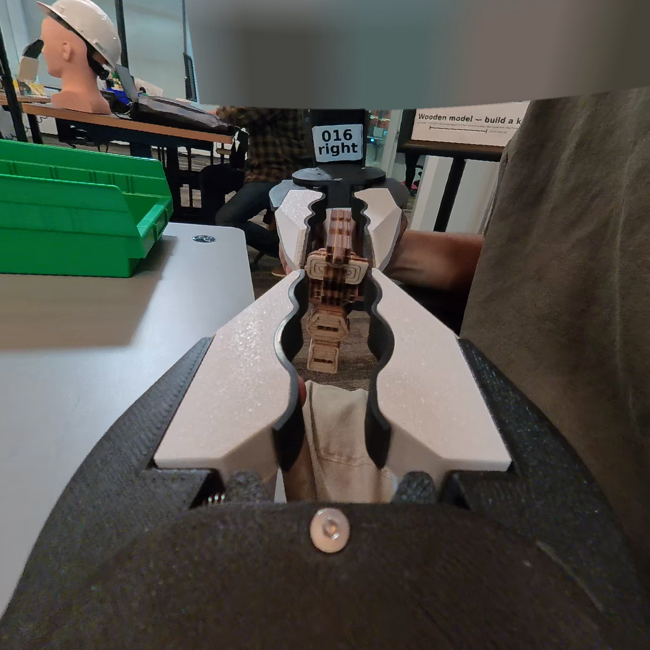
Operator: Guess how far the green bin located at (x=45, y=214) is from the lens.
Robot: Close to 322 mm.
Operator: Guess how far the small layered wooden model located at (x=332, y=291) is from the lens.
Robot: Close to 137 mm.
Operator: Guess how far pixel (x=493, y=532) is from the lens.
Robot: Close to 52 mm.
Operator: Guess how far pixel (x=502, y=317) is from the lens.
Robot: Close to 238 mm.
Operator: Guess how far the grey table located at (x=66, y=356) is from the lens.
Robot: Close to 263 mm.
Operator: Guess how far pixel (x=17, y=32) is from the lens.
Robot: Close to 4630 mm.
